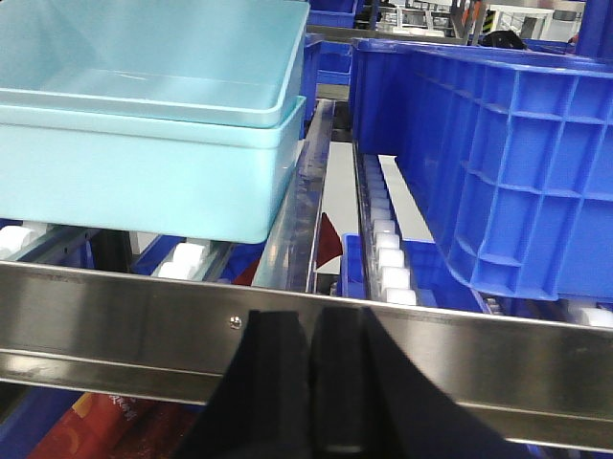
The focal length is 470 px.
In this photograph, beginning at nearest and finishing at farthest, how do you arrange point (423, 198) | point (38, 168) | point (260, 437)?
point (260, 437) → point (38, 168) → point (423, 198)

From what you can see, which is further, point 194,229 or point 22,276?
point 194,229

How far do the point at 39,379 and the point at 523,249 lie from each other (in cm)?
34.0

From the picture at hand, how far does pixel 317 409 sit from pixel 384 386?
0.01m

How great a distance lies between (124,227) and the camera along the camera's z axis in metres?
0.41

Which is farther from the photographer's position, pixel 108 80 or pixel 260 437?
pixel 108 80

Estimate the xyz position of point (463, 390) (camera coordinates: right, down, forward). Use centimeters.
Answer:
(10.1, 11.4, 30.6)

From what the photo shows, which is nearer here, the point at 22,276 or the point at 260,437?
the point at 260,437

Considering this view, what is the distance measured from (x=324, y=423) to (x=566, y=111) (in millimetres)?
294

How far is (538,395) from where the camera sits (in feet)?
1.00

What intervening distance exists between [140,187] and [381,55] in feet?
1.45

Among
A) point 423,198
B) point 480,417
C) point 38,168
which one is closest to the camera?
point 480,417

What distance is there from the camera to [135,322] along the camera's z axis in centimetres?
30.8

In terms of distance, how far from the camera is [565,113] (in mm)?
301

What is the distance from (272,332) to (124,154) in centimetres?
31.8

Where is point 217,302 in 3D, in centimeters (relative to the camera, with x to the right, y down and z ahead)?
(-5.6, 5.7, 30.0)

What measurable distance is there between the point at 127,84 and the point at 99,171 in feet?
0.80

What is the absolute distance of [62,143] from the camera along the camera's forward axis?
14.83 inches

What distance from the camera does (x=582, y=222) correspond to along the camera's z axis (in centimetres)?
33.2

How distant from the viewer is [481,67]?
0.35m

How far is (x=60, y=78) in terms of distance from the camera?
0.58 m

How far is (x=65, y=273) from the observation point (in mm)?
302

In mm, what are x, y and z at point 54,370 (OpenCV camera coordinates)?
(-167, 105, 317)
